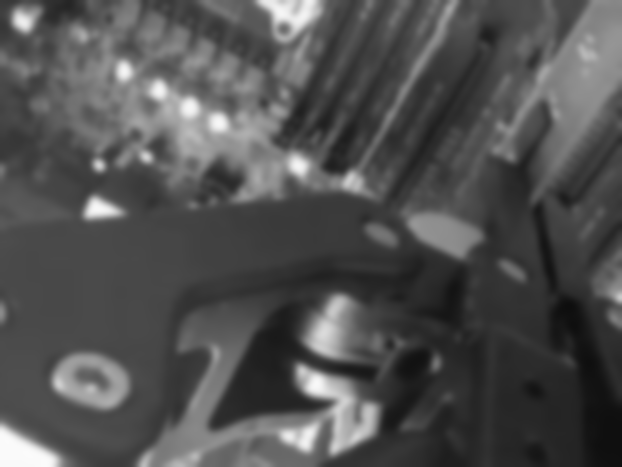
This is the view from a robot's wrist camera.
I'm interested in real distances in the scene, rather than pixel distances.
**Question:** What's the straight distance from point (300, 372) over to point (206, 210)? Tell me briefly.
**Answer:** 25 mm

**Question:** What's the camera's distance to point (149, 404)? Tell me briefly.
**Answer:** 78 mm or so.

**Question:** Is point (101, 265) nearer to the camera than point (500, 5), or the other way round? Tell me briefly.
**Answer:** I'd say point (101, 265).

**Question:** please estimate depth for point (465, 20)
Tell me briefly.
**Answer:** The depth is 314 mm.

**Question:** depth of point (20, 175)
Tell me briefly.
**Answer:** Maybe 387 mm.

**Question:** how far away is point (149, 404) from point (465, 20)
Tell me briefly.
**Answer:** I get 263 mm.

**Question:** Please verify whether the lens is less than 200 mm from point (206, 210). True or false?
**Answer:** true

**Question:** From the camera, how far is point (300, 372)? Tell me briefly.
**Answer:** The depth is 114 mm.

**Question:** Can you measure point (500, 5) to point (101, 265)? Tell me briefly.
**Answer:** The distance is about 250 mm.

